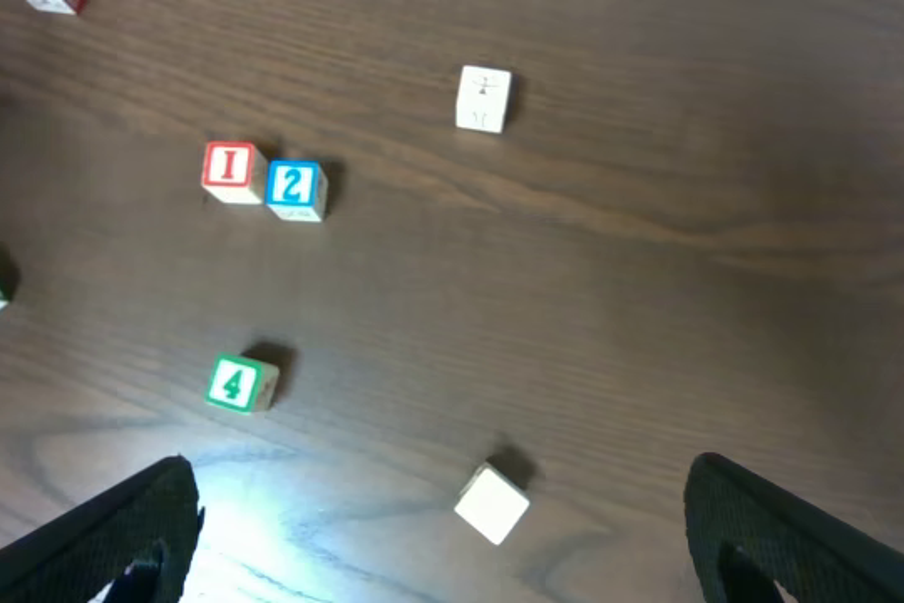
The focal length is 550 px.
horizontal and vertical TCP correction for the pale block at pixel [484, 82]:
right 3.0 cm; up 5.3 cm
end effector to the pale block at pixel [484, 82] axial:
29.4 cm
